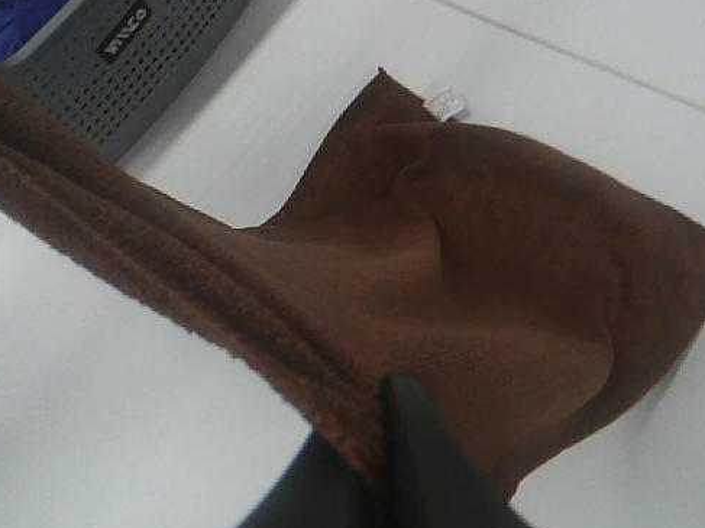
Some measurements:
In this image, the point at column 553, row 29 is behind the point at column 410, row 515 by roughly 50 cm.
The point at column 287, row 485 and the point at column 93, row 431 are 51 cm apart.
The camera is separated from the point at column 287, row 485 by 9 cm.
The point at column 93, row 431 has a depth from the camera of 55 cm.
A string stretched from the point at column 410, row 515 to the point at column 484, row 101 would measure 53 cm.
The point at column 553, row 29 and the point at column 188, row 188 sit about 33 cm from each other.
